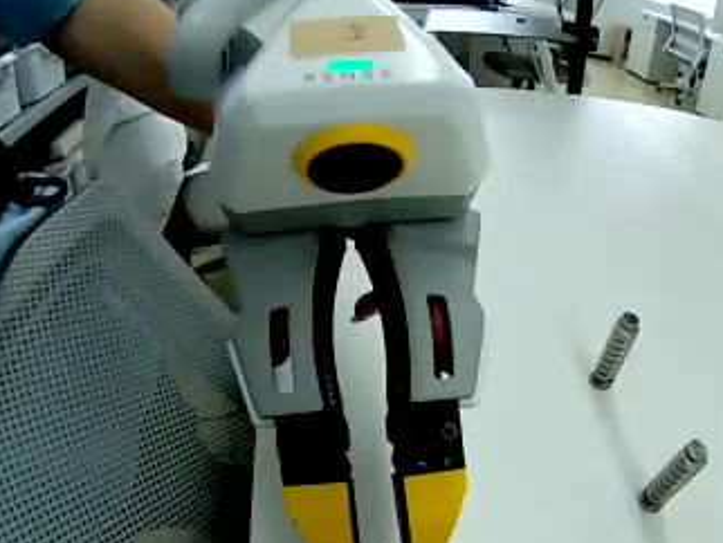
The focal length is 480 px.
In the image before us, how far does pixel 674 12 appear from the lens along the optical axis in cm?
292.9

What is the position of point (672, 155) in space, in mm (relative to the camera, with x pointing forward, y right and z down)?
(564, 435, -187)

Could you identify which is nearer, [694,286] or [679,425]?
[679,425]

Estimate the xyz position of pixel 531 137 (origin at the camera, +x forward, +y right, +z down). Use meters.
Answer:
(0.576, 0.215, -0.181)

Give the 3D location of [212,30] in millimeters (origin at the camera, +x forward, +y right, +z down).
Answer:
(100, -36, -59)

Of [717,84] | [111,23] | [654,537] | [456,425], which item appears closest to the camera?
[456,425]

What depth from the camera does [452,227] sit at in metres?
0.15

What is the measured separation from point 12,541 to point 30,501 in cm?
2.2

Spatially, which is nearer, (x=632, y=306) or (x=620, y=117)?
(x=632, y=306)

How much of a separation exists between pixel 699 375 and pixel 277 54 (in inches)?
12.97

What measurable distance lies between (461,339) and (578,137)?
0.55 metres

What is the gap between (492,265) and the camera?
367 mm

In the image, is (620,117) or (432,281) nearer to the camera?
(432,281)

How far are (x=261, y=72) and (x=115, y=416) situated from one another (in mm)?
199

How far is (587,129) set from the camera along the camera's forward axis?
0.61 meters

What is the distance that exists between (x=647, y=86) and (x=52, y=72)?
430.5 centimetres

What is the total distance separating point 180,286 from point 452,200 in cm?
19.5

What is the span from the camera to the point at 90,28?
23.1 cm

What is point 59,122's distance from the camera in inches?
63.16

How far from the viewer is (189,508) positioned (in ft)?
0.75

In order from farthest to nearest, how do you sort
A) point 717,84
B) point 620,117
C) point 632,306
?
point 717,84 → point 620,117 → point 632,306

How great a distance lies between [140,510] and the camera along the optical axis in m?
0.20

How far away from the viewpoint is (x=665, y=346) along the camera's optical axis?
0.29 meters
